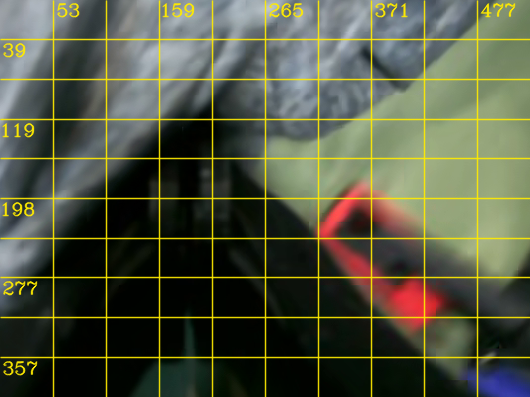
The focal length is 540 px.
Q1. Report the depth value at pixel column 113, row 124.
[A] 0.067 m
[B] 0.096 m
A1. [B]

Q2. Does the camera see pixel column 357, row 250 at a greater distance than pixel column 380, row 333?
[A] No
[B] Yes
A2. [B]

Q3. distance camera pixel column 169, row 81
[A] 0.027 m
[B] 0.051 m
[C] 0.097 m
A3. [C]

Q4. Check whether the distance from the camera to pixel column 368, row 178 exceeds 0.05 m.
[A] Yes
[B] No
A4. [A]

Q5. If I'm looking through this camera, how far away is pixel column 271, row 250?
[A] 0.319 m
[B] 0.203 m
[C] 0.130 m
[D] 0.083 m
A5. [D]

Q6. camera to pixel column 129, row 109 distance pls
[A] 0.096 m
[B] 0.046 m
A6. [A]

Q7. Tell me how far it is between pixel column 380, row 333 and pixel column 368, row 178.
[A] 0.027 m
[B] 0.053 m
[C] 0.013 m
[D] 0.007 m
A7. [B]

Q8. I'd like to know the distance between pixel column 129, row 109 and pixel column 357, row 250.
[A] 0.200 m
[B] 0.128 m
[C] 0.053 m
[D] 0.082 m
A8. [C]

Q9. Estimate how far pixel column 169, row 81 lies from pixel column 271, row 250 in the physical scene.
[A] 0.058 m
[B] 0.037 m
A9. [B]

